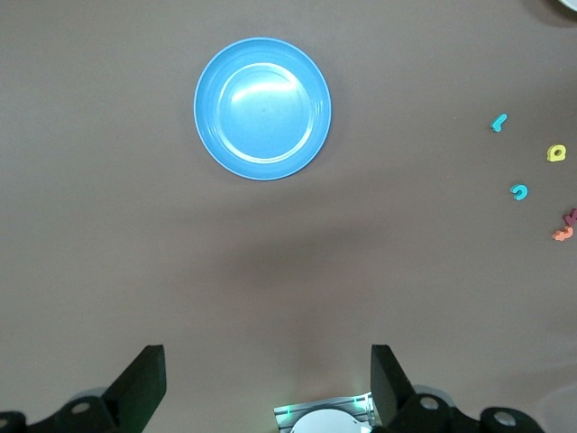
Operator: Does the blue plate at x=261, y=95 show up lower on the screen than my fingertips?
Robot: no
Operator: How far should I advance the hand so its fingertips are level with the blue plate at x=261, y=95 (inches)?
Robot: 14.6 inches
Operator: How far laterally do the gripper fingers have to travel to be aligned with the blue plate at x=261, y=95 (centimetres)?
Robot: left: 3.4 centimetres
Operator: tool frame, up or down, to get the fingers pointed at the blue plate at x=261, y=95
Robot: up
